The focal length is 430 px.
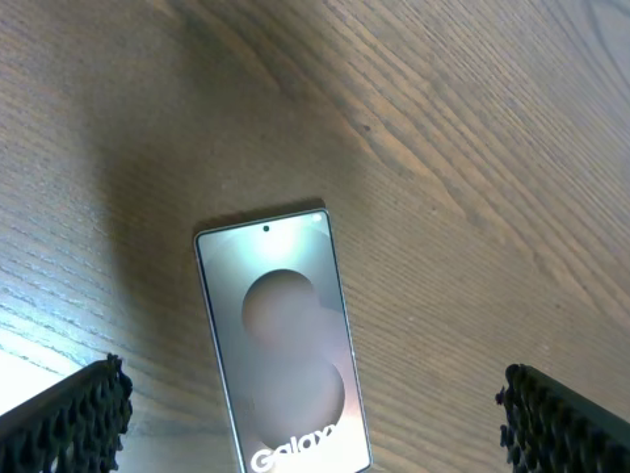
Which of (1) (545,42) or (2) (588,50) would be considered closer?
(1) (545,42)

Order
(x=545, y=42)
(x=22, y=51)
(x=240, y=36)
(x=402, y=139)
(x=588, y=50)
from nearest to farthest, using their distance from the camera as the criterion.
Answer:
1. (x=22, y=51)
2. (x=240, y=36)
3. (x=402, y=139)
4. (x=545, y=42)
5. (x=588, y=50)

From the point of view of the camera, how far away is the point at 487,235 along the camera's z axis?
31.9 centimetres

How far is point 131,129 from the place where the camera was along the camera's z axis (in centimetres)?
21.4

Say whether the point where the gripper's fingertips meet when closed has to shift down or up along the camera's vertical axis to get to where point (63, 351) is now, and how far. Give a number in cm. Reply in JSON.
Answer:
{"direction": "down", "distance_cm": 2.0}

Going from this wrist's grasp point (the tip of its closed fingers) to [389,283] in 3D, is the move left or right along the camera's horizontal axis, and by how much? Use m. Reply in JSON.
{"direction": "right", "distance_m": 0.048}

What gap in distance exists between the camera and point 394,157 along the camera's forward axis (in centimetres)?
28.2

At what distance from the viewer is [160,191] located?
8.64 inches

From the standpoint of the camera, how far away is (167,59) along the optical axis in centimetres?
22.1

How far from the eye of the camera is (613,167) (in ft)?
1.282

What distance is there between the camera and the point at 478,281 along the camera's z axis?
31.5 cm

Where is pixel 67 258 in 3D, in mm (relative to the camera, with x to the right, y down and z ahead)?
(-116, 10, 201)

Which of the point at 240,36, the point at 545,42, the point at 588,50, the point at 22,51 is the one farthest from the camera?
the point at 588,50

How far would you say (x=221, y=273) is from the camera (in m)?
0.223

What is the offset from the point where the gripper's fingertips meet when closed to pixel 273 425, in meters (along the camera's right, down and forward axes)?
(-0.024, 0.072, 0.145)

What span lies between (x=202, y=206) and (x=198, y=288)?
43 mm

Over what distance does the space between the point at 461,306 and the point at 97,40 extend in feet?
0.905

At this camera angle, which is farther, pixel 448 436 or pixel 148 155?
pixel 448 436

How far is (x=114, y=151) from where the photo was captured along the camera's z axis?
210 millimetres

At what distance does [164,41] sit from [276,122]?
0.231ft

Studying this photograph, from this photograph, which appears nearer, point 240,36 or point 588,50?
point 240,36

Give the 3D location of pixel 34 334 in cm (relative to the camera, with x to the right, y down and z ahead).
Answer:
(-12.7, 4.4, 19.5)

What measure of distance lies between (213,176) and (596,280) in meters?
0.352

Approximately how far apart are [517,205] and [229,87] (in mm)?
237

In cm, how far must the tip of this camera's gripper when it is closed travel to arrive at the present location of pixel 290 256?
14.6

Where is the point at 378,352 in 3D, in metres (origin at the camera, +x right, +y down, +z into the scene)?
(0.042, 0.075, 0.276)

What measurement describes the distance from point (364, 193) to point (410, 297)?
78 mm
